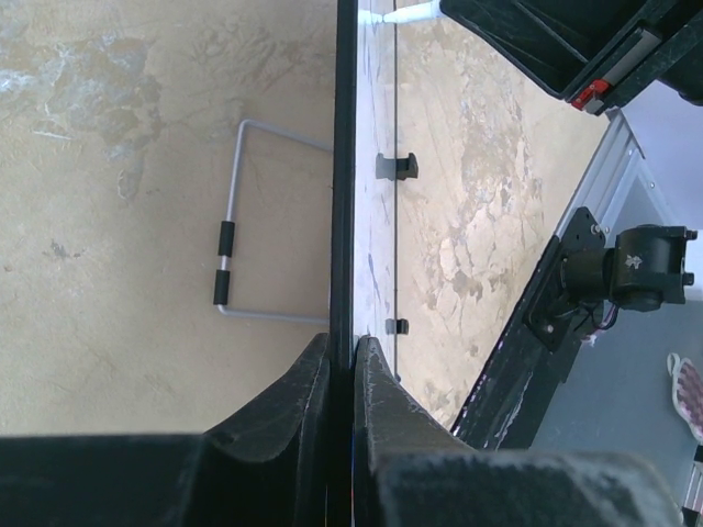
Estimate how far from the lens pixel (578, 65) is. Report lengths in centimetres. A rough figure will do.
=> 23 cm
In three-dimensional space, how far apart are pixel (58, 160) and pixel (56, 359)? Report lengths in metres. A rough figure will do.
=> 0.13 m
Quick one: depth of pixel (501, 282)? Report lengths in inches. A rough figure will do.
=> 21 in
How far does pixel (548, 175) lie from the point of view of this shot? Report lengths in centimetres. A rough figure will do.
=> 60 cm
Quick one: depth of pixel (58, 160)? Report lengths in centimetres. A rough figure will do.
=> 31 cm
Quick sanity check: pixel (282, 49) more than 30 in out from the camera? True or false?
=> false
